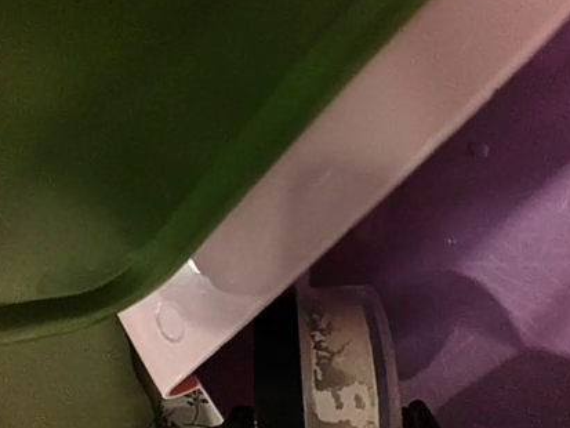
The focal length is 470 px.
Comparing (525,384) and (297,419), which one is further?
(525,384)

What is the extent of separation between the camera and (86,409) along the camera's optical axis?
0.181 m

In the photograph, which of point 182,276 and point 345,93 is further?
point 182,276

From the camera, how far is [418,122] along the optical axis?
0.219 ft

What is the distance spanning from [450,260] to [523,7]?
0.093 m

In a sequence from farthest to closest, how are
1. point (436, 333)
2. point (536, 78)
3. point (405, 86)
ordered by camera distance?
point (436, 333) → point (536, 78) → point (405, 86)

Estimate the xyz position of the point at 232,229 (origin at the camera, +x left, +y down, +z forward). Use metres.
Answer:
(0.010, 0.003, 0.087)

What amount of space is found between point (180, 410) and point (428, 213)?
0.159 meters

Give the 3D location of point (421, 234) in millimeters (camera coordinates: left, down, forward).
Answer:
(-42, 6, 141)

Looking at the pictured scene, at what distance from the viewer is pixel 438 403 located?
0.460 ft

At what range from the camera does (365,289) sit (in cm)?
10.2

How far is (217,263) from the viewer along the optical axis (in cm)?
9.0

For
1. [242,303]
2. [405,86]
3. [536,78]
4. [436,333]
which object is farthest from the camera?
[436,333]

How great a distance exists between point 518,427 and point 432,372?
0.112 feet

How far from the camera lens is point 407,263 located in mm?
144

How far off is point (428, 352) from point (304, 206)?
88 mm

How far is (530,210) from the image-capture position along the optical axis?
12.2 cm

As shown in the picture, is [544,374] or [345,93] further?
[544,374]

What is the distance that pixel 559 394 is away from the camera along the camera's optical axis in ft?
0.388

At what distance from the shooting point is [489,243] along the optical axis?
0.425 feet

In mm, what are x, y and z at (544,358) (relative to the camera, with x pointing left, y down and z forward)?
(-76, 44, 121)

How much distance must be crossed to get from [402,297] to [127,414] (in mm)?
140

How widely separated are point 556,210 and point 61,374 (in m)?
0.193
